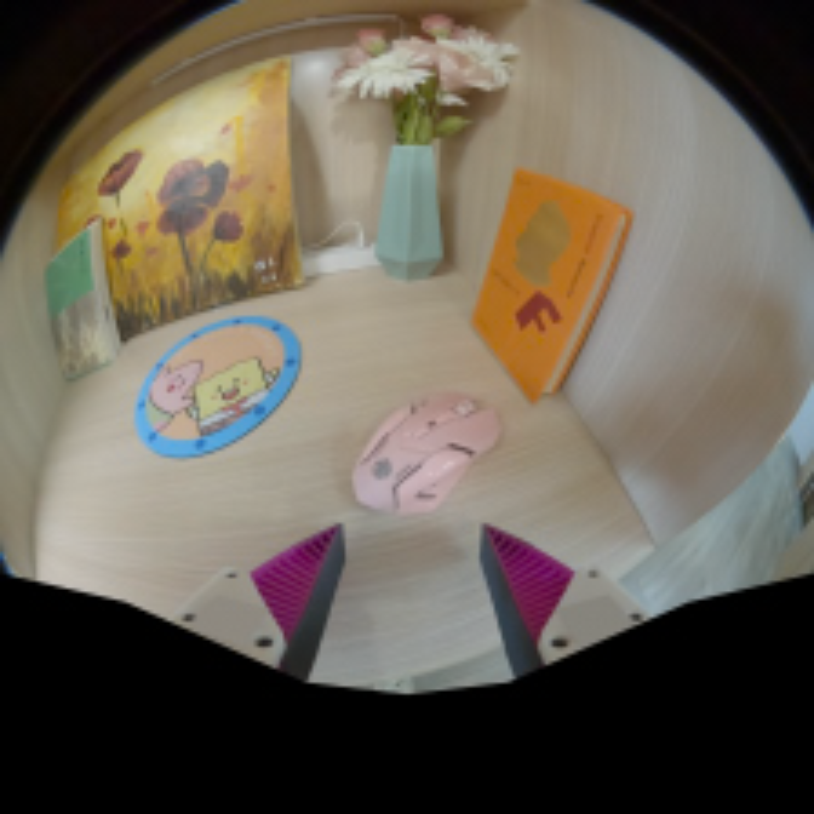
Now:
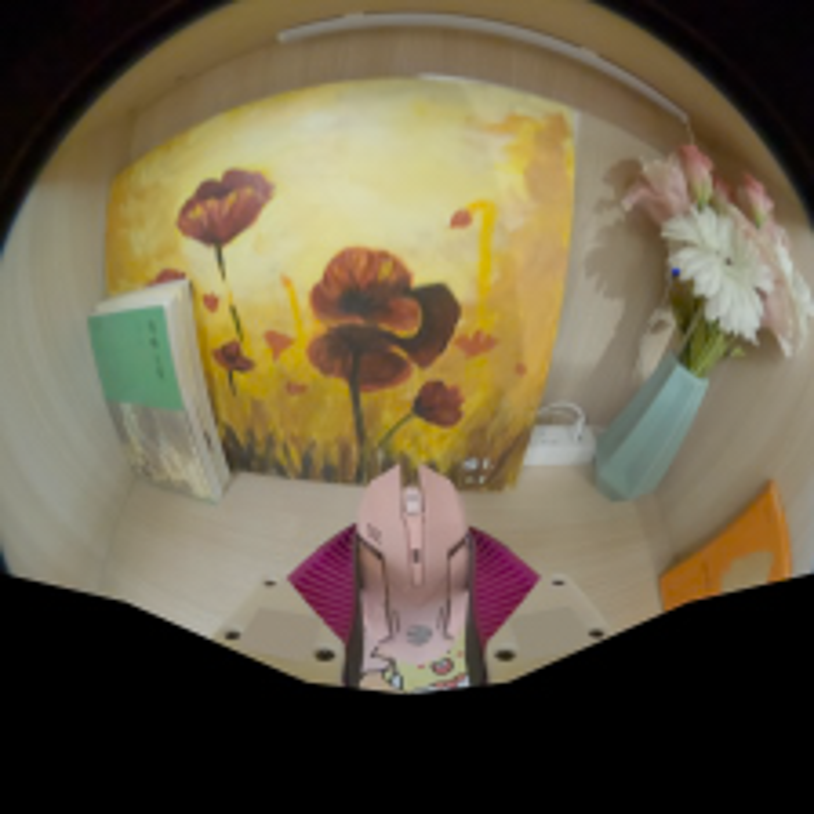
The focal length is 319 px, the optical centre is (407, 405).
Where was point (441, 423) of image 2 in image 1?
[232, 239]
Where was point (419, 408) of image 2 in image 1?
[217, 234]
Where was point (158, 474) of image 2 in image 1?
[78, 361]
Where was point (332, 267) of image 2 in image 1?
[167, 175]
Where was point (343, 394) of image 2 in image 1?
[175, 242]
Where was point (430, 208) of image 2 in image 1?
[211, 131]
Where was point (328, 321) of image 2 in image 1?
[166, 203]
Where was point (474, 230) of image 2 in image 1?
[232, 131]
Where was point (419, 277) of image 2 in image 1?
[207, 162]
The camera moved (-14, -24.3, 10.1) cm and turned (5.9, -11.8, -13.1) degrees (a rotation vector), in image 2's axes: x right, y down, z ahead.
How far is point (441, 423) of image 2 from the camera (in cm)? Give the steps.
In image 1: (232, 239)
Lens distortion: too large to triangulate
Depth ≈ 29.3 cm
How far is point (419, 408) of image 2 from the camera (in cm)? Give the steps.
In image 1: (217, 234)
Lens distortion: too large to triangulate
Depth ≈ 28.7 cm
